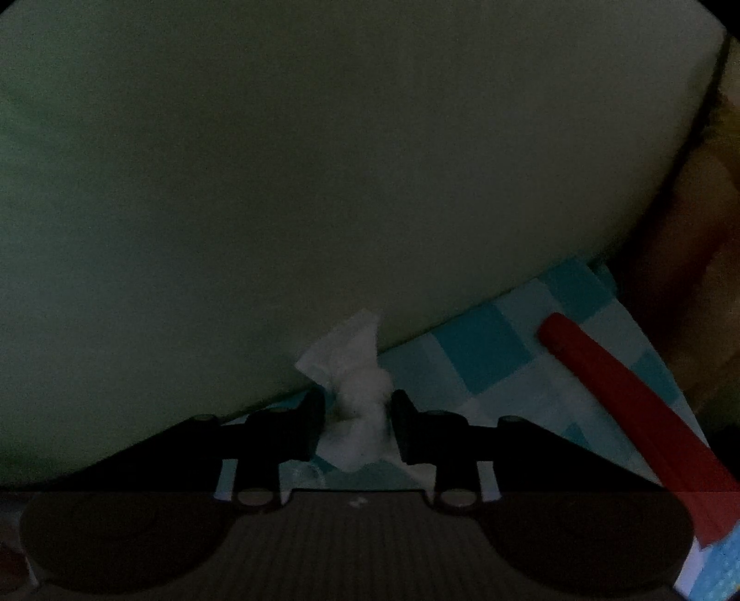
1. which of the point at [353, 426] and the pale wall near [324, 162] does the camera see from farther away
point at [353, 426]
2. In this image, is the point at [523, 355] over 50cm away from the camera?
No
3. The point at [368, 65] vs the point at [209, 321]: is the first one nearer the camera?
Yes
4. What's the distance to the point at [343, 495] from the camera position? In centimetres, please. Leave out the unit.
6.3
5. Check whether the distance from the camera to the point at [483, 73] is below 3cm.
No
